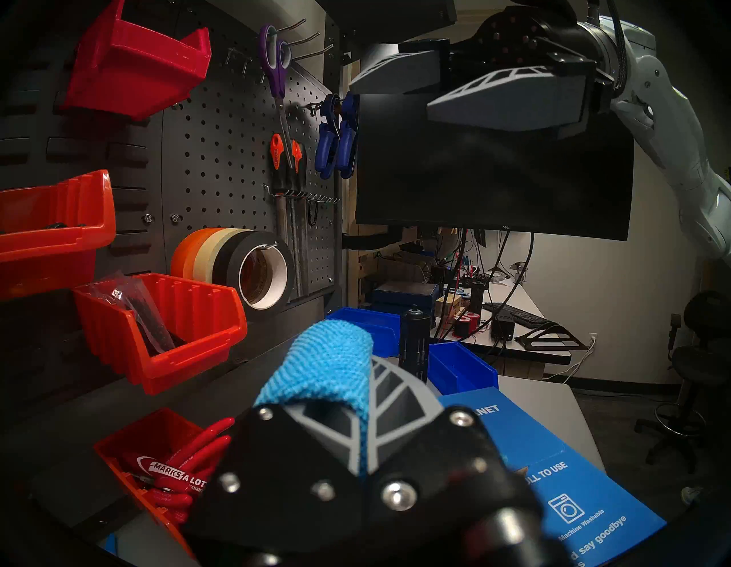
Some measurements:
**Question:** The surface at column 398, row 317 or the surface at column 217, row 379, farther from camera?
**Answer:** The surface at column 398, row 317.

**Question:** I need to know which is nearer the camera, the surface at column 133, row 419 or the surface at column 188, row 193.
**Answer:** The surface at column 133, row 419.

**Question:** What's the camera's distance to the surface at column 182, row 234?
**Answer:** Approx. 353 mm.

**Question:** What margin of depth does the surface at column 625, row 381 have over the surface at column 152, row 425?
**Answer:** Approx. 1723 mm.

